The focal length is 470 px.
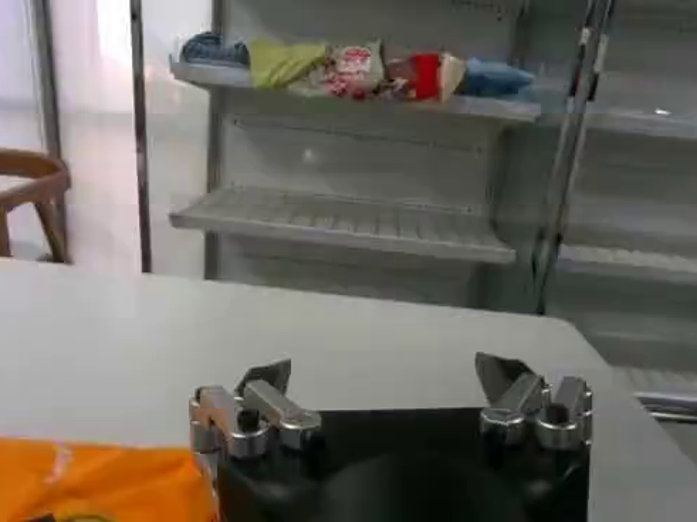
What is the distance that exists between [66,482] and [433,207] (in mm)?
1359

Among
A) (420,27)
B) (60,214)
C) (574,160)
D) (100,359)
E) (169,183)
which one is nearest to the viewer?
(100,359)

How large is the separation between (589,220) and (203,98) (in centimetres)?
125.9

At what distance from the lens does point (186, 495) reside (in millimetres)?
310

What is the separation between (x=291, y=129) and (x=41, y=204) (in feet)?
2.594

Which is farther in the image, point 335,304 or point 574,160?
point 574,160

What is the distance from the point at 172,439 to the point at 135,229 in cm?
175.1

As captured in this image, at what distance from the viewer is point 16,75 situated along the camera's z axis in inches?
70.54

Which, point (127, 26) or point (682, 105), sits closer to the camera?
point (682, 105)

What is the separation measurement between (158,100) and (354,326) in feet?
2.860

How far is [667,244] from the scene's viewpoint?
4.581ft

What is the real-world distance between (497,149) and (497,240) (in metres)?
0.337

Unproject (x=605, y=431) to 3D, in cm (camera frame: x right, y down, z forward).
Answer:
(23.9, 15.9, 41.8)

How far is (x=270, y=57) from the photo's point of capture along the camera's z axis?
1.119m

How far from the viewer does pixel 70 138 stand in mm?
1847

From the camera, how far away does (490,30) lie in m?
1.406

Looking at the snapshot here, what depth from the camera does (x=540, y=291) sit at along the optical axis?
3.654 ft

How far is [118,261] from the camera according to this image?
1991 millimetres

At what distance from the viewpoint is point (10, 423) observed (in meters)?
0.372

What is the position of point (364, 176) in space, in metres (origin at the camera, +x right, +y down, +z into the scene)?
(0.053, -0.274, 1.541)

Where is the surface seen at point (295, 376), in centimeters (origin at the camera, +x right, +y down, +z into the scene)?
(-5.1, 11.3, 46.3)

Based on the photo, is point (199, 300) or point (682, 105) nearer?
point (199, 300)

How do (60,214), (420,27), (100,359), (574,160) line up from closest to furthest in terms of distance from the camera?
(100,359) < (574,160) < (420,27) < (60,214)
